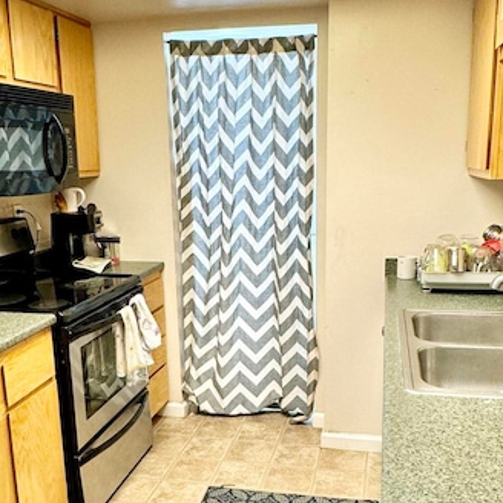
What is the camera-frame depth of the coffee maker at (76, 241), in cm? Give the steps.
Opposite edges: (65, 210), (65, 271)
True size across the view: about 31.8 cm
Size in the image = 271 - 210 = 61 px
Focal length: about 600 px
Depth = focal length * true size / size in the image = 600 * 31.8 / 61 = 312.8 cm
